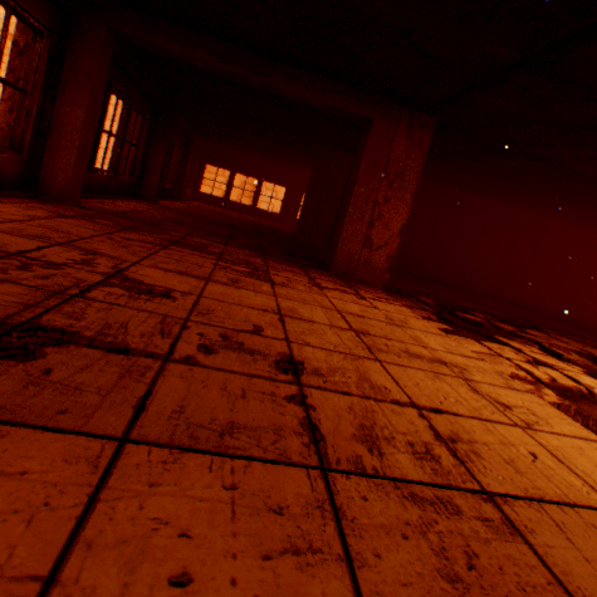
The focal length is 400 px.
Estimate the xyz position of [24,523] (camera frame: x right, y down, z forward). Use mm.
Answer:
(-509, 413, 840)

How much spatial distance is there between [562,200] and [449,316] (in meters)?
5.27

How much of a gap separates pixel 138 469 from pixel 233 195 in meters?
40.0

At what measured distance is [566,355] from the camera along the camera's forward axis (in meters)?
4.73

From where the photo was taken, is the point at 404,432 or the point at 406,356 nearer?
the point at 404,432

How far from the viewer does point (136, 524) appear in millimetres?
896

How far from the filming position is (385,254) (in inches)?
239

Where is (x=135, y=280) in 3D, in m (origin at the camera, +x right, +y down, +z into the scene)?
(-1.05, -0.13, 2.69)

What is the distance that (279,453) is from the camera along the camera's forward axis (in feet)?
4.13

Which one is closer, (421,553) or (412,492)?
(421,553)

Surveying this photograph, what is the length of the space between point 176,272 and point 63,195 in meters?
3.19

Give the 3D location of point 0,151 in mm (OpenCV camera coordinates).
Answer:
(-3345, -1686, 4625)

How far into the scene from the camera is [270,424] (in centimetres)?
140

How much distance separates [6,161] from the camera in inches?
185

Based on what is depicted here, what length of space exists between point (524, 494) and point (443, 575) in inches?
23.7

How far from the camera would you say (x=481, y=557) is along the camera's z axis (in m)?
1.05

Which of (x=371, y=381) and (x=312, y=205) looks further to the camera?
(x=312, y=205)

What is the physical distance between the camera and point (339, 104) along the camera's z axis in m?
5.47

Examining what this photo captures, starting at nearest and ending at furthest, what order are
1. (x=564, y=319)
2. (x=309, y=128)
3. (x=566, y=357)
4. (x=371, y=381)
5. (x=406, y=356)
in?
(x=371, y=381) < (x=406, y=356) < (x=566, y=357) < (x=309, y=128) < (x=564, y=319)

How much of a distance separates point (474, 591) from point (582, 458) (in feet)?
4.02

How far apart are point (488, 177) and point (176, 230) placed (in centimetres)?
670

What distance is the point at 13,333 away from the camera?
1.56 m

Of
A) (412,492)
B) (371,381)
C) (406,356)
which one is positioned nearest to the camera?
(412,492)
